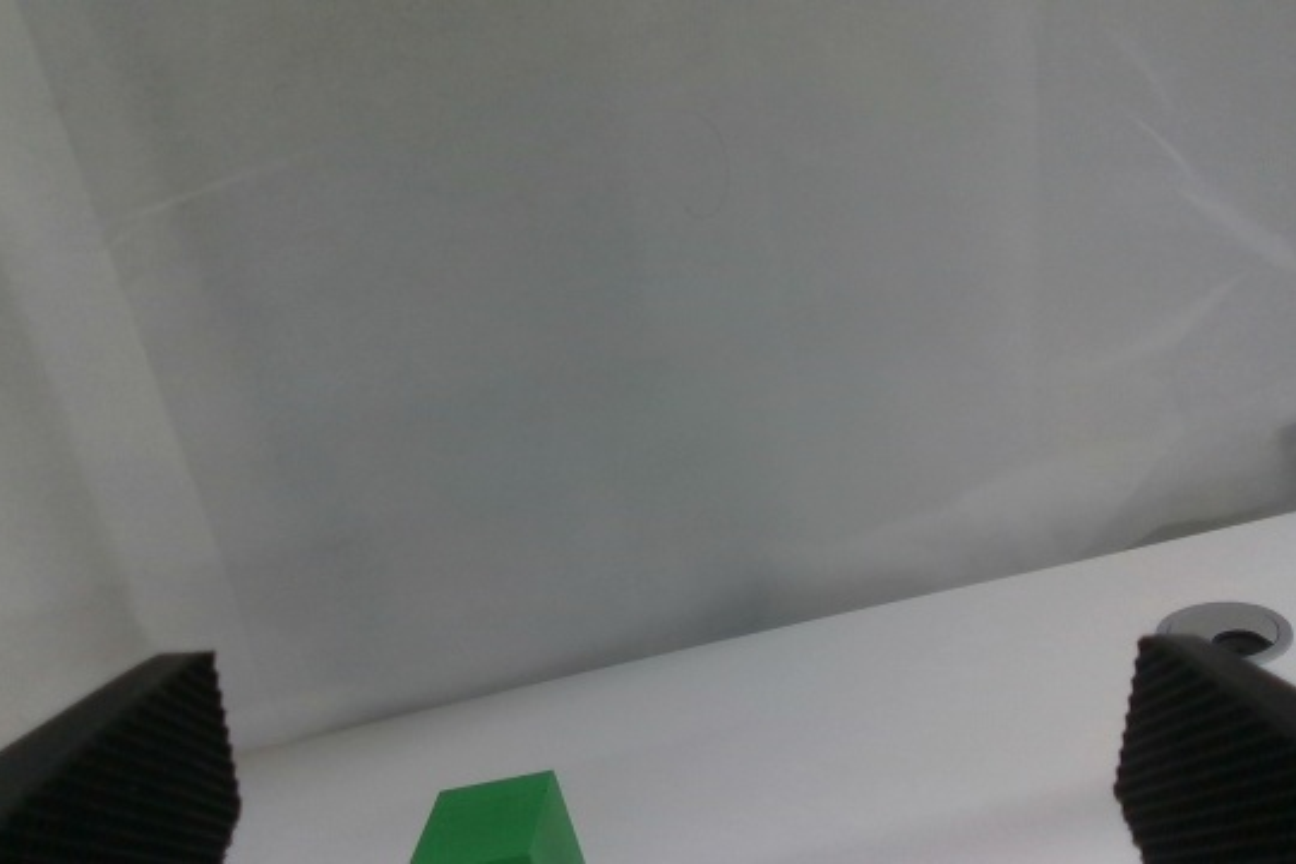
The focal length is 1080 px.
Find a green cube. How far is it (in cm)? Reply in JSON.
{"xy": [498, 824], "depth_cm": 41.3}
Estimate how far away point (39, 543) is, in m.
0.597
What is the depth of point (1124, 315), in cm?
58.7
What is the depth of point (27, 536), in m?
0.596
